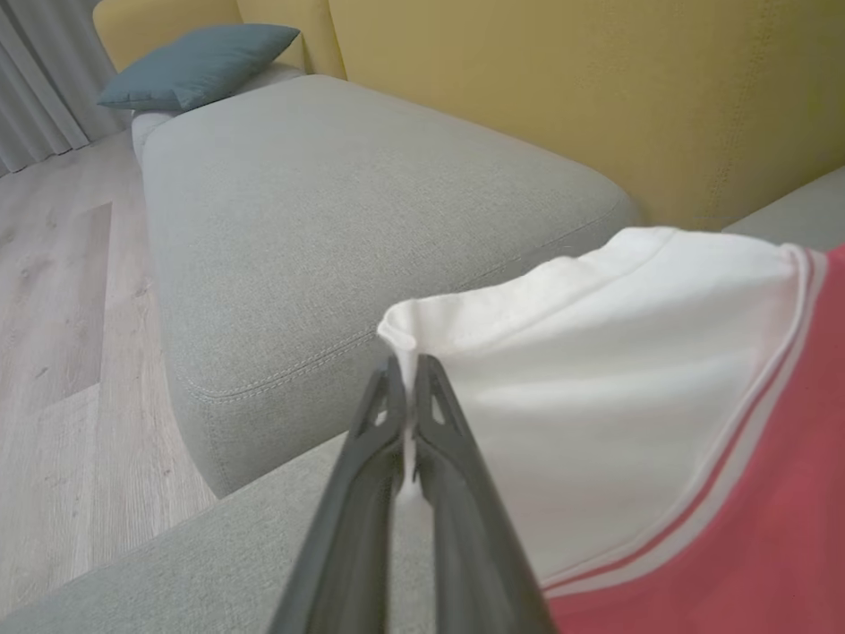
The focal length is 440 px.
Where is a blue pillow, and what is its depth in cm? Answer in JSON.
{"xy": [200, 66], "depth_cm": 117.8}
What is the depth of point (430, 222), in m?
0.466
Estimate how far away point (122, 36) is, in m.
1.940
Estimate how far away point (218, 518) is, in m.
0.269
